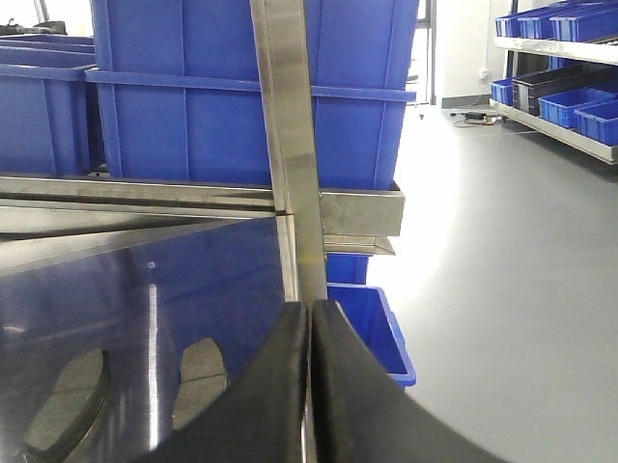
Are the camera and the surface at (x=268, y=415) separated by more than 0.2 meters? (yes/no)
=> no
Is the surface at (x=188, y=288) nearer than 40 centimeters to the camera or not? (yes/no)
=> no
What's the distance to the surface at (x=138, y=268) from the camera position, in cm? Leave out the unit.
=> 54
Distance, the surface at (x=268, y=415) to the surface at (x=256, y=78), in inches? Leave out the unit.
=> 26
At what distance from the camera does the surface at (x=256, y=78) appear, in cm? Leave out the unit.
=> 69
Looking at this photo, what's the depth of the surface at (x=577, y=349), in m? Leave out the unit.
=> 1.78
